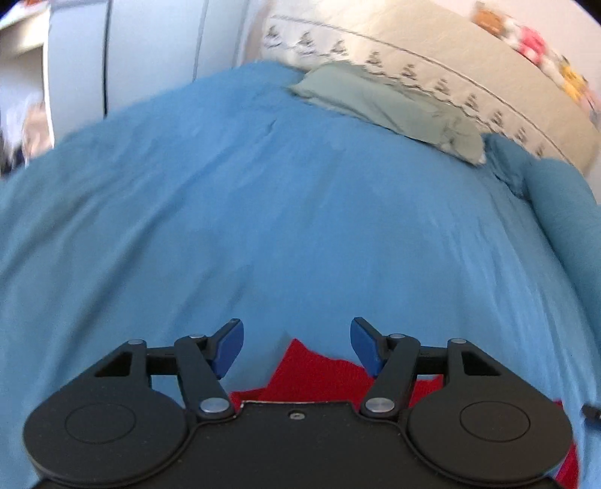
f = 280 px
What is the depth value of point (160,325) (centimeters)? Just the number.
20.5
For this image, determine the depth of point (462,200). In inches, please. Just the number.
20.3
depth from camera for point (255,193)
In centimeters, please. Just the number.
35.1
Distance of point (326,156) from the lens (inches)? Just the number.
18.4
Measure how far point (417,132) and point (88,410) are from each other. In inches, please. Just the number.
34.3
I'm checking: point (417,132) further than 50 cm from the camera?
Yes
